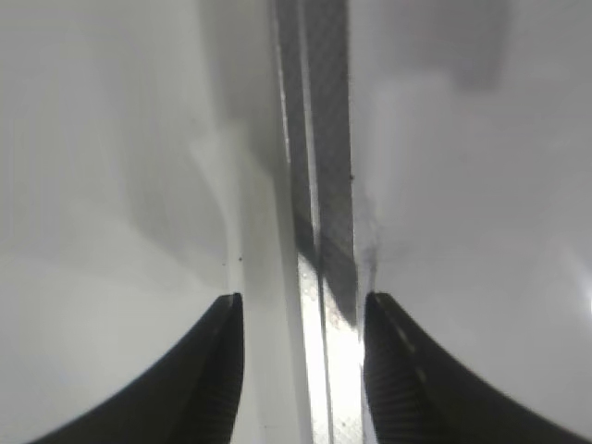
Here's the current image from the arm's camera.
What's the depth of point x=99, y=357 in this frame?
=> 13.6 centimeters
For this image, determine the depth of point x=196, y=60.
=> 11.1 centimeters
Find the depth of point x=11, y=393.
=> 14.1 centimeters
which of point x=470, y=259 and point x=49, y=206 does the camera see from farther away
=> point x=470, y=259
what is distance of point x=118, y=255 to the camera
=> 12.6 centimeters
